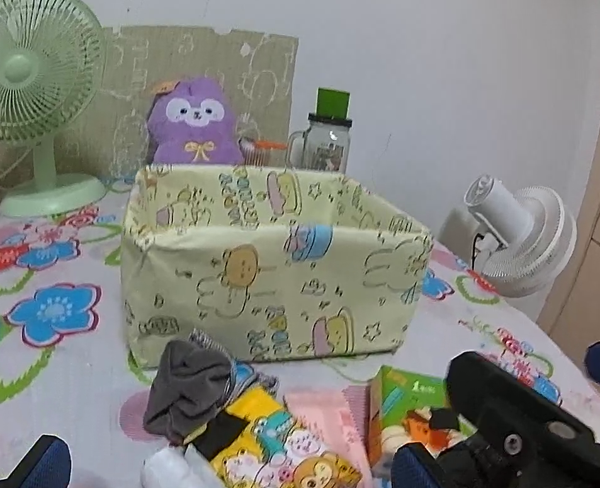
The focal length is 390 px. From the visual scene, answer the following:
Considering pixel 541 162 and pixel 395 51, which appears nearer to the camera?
pixel 395 51

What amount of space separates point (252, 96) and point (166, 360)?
1.996ft

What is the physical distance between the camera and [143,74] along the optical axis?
0.595 m

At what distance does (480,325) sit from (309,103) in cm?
52.8

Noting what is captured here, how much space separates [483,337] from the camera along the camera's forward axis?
1.107 feet

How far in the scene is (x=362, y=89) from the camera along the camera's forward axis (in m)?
0.748

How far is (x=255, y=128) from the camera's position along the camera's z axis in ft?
2.325

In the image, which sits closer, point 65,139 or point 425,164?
point 65,139

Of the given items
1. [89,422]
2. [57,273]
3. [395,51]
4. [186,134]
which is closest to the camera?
[89,422]

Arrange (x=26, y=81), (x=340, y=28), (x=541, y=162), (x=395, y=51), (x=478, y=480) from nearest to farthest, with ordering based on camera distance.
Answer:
(x=478, y=480)
(x=26, y=81)
(x=340, y=28)
(x=395, y=51)
(x=541, y=162)

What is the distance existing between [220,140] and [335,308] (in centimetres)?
41.1

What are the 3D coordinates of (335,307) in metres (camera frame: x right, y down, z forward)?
(0.023, 0.040, 0.247)

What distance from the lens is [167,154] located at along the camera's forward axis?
1.800 ft

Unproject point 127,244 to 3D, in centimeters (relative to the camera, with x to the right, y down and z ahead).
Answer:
(-8.8, -0.2, 18.6)

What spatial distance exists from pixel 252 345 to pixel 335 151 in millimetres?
453

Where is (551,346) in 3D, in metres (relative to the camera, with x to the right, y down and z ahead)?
(0.283, 0.091, 0.353)

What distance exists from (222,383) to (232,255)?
0.218ft

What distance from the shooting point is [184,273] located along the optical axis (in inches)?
7.73

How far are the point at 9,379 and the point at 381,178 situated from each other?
2.576 feet

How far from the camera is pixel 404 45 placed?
2.408 ft

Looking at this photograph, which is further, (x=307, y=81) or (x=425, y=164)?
(x=425, y=164)

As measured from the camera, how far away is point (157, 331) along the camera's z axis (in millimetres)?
209

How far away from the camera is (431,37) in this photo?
74.2 cm
